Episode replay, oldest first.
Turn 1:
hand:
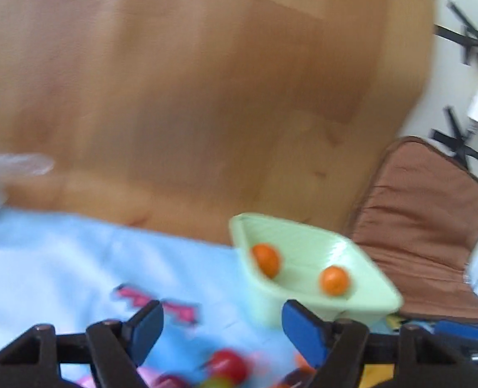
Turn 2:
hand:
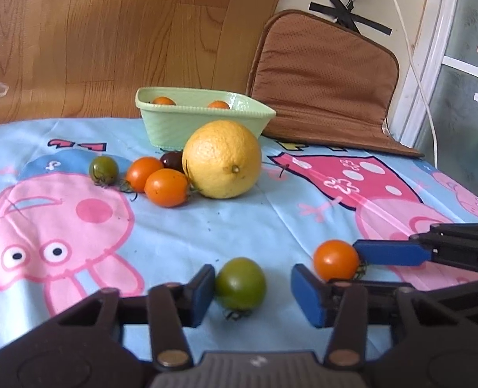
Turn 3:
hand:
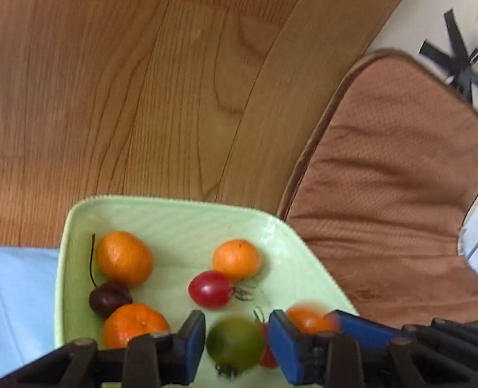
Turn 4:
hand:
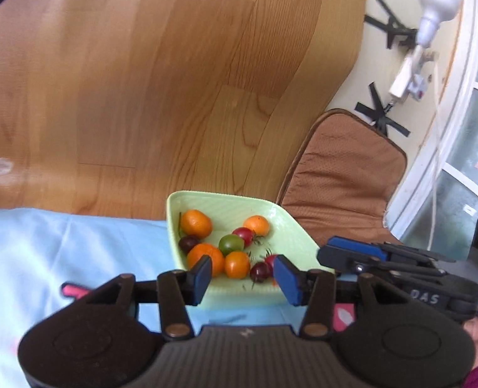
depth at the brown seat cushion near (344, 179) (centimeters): 43.2
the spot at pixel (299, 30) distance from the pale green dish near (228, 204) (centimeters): 26.4
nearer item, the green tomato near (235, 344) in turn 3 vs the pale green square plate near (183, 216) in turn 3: green tomato
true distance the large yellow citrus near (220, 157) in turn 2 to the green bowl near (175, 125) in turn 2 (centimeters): 12.4
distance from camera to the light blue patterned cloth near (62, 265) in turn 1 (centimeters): 25.9
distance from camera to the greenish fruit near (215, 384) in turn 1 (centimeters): 17.3
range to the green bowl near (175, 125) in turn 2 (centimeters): 31.5
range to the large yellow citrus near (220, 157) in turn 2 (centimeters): 21.7
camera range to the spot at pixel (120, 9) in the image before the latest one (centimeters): 20.0
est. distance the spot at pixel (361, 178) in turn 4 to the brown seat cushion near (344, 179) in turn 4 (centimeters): 5.3
